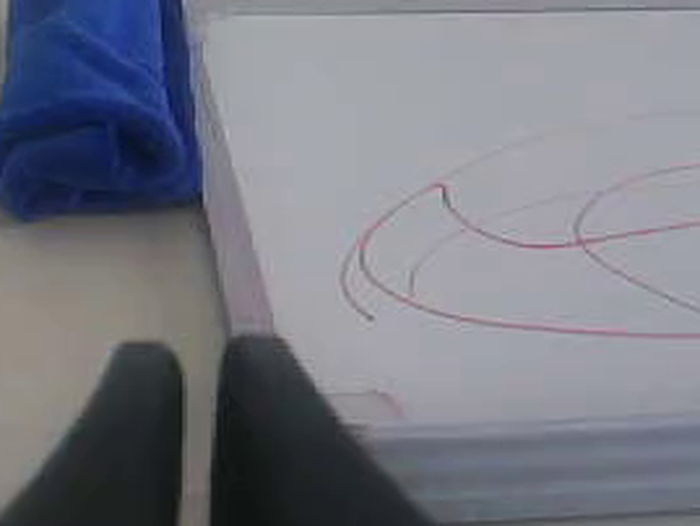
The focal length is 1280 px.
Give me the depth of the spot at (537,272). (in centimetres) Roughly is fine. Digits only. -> 45
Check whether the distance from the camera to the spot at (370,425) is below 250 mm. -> No.
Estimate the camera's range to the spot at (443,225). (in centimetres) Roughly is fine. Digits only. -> 46
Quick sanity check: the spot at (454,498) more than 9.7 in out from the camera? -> Yes.
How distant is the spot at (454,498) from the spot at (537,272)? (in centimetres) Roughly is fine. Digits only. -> 11
